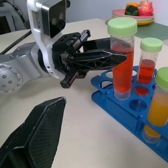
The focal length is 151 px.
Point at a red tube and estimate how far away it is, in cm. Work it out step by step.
Location: (122, 65)
Edge pixels: (122, 17), (122, 99)
Apparent size = 99 - 17 = 82 px
Physical size ~ 11.8 cm
Distance from the camera = focal length * physical size / apparent size = 151 * 11.8 / 82 = 21.7 cm
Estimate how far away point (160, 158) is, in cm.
21.4
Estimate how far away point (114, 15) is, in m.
0.706
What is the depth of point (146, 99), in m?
0.243
